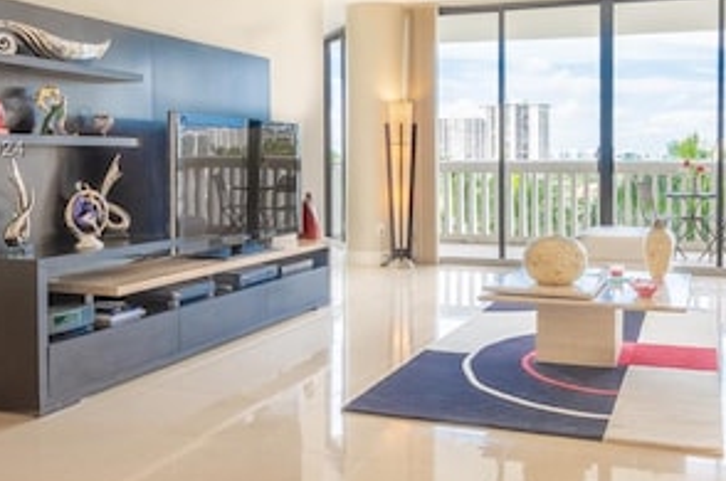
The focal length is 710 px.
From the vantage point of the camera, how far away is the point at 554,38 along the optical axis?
6279 millimetres

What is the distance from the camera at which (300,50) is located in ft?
17.8

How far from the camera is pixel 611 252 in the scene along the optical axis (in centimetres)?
516

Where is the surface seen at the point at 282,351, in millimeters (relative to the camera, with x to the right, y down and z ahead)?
(-379, 557, 3958)

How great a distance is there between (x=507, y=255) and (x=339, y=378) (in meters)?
3.87

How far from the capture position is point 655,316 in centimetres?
422

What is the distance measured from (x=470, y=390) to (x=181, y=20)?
280 cm

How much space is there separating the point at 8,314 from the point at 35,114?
0.94 meters

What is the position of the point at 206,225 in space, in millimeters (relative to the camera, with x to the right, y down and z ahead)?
(-837, -108, 4243)

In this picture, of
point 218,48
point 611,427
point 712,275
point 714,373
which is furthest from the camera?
point 712,275

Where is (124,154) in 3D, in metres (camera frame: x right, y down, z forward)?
(-1.21, -0.48, 4.02)

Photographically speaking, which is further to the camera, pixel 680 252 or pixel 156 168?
pixel 680 252

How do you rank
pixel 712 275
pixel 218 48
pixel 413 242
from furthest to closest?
pixel 413 242 > pixel 712 275 > pixel 218 48

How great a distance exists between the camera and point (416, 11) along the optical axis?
6494 millimetres

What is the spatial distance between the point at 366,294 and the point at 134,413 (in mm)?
2400

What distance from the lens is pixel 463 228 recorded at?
24.8 feet

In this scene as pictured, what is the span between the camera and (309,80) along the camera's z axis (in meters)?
5.56

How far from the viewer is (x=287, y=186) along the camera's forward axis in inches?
185

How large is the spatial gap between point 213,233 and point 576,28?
383 centimetres

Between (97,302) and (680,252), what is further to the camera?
(680,252)

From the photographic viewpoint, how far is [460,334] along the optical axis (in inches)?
161

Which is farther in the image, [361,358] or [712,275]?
[712,275]

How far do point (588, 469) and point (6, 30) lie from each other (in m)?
2.98
